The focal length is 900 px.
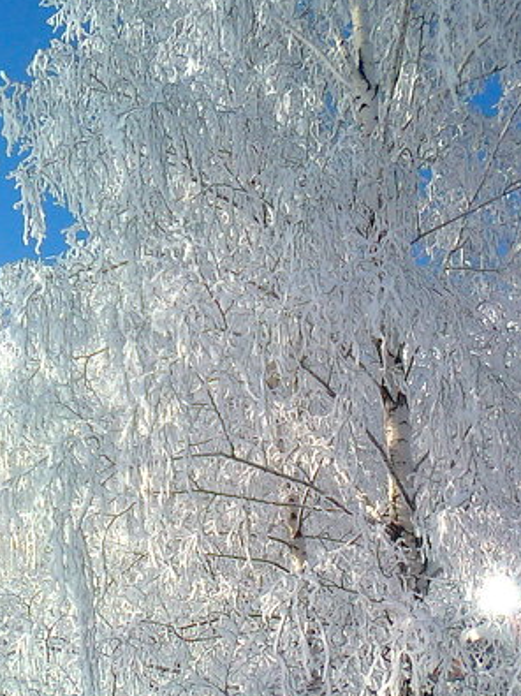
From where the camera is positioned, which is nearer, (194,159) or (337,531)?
(194,159)

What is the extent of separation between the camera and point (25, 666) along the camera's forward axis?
20.8 ft

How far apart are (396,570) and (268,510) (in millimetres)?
2104

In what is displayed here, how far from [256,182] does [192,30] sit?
1.59m

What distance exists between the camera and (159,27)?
6.91 m

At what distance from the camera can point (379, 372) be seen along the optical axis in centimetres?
596

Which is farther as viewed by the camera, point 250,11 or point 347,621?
point 250,11

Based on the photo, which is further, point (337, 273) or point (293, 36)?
point (293, 36)

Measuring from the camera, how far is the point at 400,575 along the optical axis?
547cm

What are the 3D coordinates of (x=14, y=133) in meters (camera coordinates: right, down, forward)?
(-1.71, -1.47, 6.52)

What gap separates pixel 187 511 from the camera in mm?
6842

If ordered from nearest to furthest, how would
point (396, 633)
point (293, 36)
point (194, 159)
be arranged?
point (396, 633) → point (194, 159) → point (293, 36)

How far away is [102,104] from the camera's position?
5.89 m

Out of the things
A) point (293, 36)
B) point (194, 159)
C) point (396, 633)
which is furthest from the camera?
point (293, 36)

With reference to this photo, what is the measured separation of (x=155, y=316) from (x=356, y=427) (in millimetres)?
1650

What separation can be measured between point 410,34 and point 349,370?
8.92 feet

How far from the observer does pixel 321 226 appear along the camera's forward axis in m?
5.48

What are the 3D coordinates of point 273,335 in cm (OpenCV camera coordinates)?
(9, -7, 576)

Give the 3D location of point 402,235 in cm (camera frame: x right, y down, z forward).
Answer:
(85, -66, 548)

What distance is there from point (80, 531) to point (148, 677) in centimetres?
141

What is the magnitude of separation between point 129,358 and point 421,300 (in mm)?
1938

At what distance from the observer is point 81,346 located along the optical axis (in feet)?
20.7

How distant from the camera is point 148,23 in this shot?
22.5 feet
